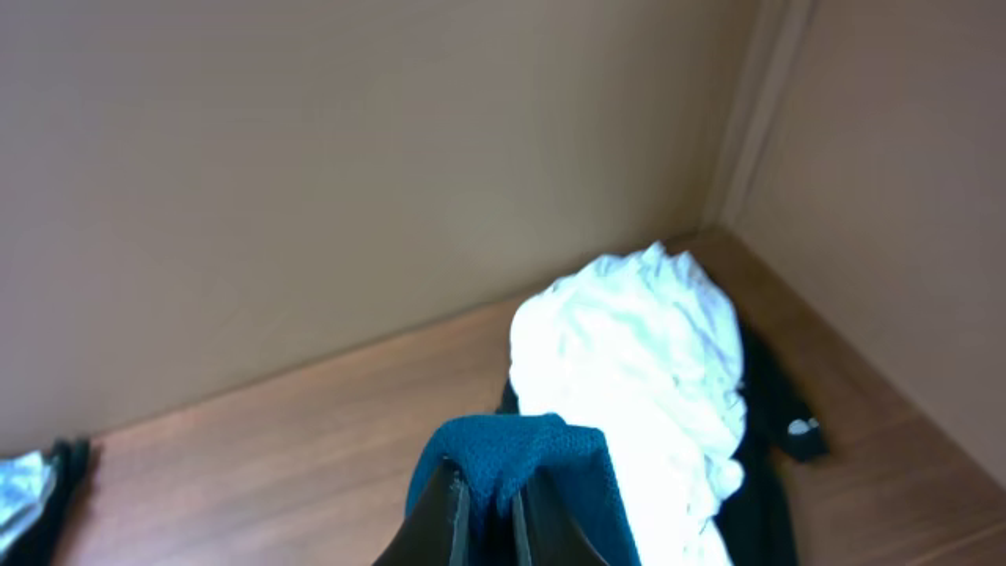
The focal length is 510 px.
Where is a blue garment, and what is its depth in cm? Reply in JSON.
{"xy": [497, 445], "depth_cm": 8.7}
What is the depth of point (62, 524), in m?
0.680
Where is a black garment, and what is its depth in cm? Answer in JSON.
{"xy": [752, 519], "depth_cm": 53.3}
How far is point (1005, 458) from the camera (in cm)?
51.9
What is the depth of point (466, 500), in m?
0.070
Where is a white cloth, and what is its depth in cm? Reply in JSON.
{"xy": [626, 351], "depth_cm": 70.0}
